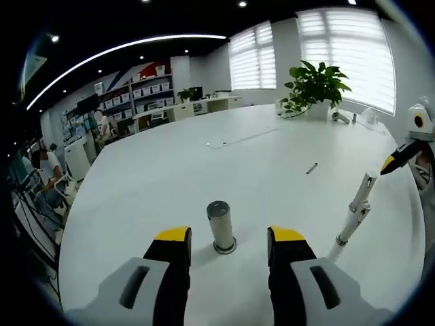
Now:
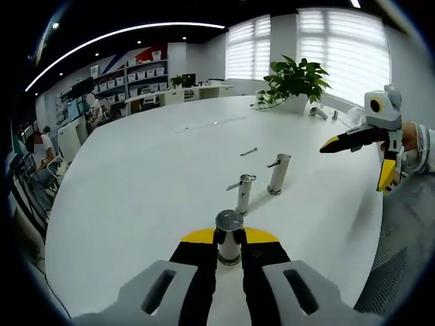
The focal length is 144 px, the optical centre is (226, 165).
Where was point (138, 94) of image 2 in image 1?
[145, 110]
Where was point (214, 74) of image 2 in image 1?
[220, 86]
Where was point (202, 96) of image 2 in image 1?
[211, 109]
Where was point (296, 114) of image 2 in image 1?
[321, 120]
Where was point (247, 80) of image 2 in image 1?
[255, 89]
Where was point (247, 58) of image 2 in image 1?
[252, 67]
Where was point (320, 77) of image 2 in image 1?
[340, 80]
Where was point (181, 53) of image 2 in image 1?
[185, 66]
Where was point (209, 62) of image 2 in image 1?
[214, 74]
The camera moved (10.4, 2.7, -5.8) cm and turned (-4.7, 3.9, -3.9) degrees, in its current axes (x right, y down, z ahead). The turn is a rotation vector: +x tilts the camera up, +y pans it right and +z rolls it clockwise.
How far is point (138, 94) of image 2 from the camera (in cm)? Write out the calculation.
Match in image 1: (145, 110)
Lens distortion: too large to triangulate
Estimated depth ≈ 370.0 cm
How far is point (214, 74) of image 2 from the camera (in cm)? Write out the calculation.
Match in image 1: (220, 86)
Lens distortion: too large to triangulate
Estimated depth ≈ 404.4 cm
